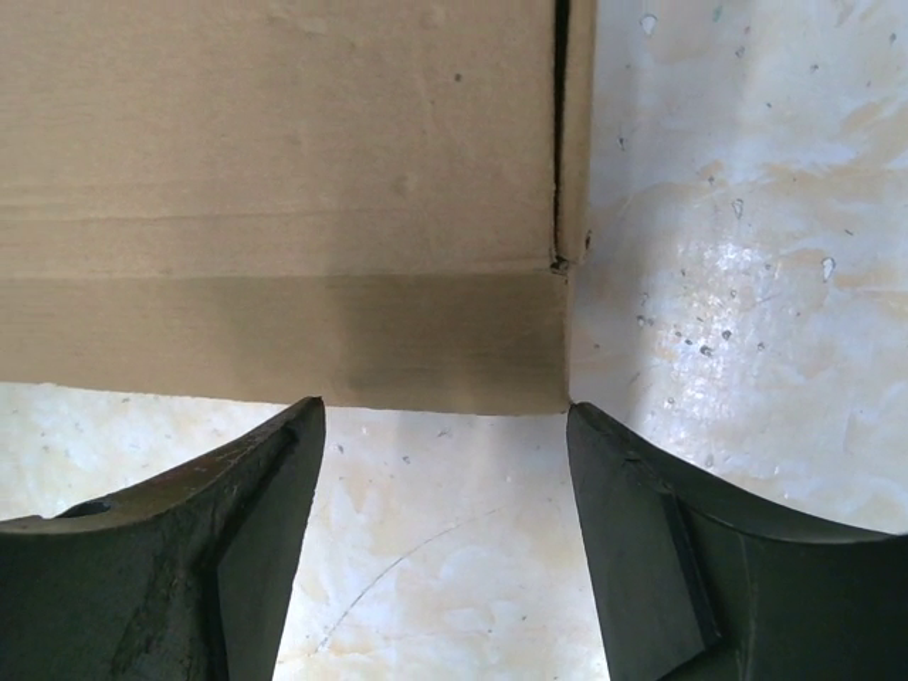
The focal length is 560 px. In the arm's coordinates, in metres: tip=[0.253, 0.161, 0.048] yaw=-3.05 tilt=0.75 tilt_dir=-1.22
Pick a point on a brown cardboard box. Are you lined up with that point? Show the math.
Brown cardboard box: at (270, 199)
Where the gripper would land if lowered vertically: (442, 417)
Gap right in the picture ~ -0.036 m
Gap up in the picture ~ 0.057 m
Picture right, in the arm's axes = (cos(yaw), sin(yaw)) = (cos(-3.05), sin(-3.05)) = (-0.996, -0.091)
Picture up, in the arm's axes = (-sin(yaw), cos(yaw)) = (0.091, -0.996)
Move = gap right * picture right + gap up * picture up = -0.036 * (-0.996, -0.091) + 0.057 * (0.091, -0.996) = (0.041, -0.053) m
Goal = tip + move = (0.253, 0.161) + (0.041, -0.053) = (0.294, 0.108) m
Distance to move = sqrt(0.041**2 + (-0.053)**2) = 0.067 m
Lined up (within 0.02 m)? 0.067 >= 0.02, so no
